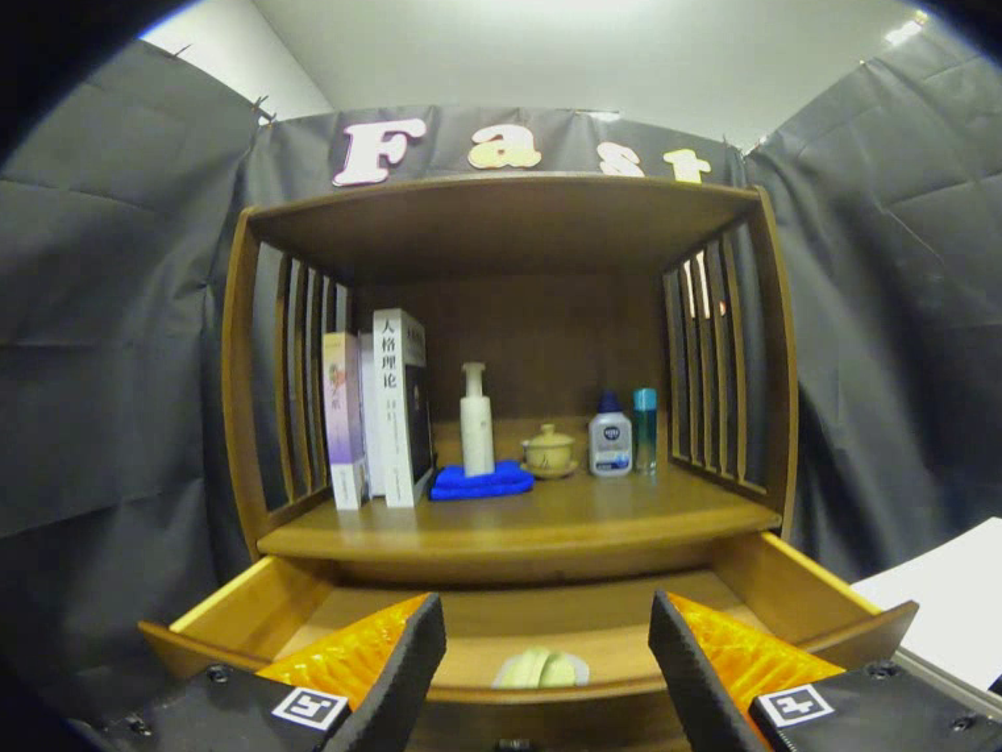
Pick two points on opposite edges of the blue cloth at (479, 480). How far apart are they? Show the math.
Physical size ~ 12.7 cm
Edges: (433, 485), (530, 475)
Apparent size = sqrt((530 - 433)**2 + (485 - 475)**2) = 98 px
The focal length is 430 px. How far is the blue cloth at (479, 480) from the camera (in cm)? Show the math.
Depth = focal length * physical size / apparent size = 430 * 12.7 / 98 = 55.7 cm
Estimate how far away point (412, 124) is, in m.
1.02
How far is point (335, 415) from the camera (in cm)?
46.8
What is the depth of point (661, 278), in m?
0.69
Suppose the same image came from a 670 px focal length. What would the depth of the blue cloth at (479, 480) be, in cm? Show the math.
Depth = focal length * physical size / apparent size = 670 * 12.7 / 98 = 86.8 cm
